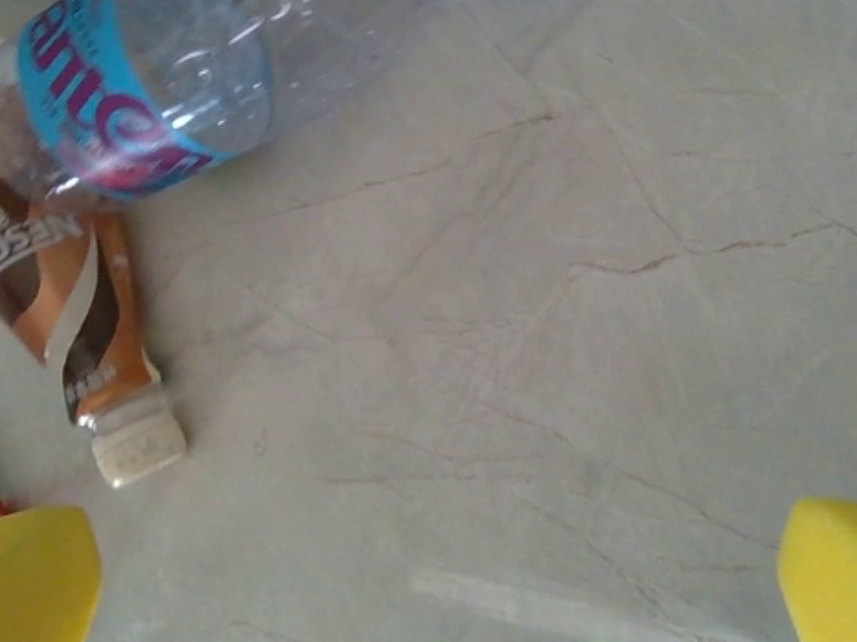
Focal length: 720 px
[request] in the photo, does the blue-labelled bottle at column 213, row 28 have to go down or up to get to the brown-labelled bottle at column 39, row 257?
A) up
B) down
[reply] B
[request] State whether the brown-labelled bottle at column 39, row 257 lies to the right or left of the blue-labelled bottle at column 213, row 28 as seen in the image.
A) left
B) right
[reply] A
[request] After the gripper moves 100 mm in its pointing direction, are the fingertips short of the point level with the blue-labelled bottle at column 213, row 28?
A) Yes
B) No
[reply] A
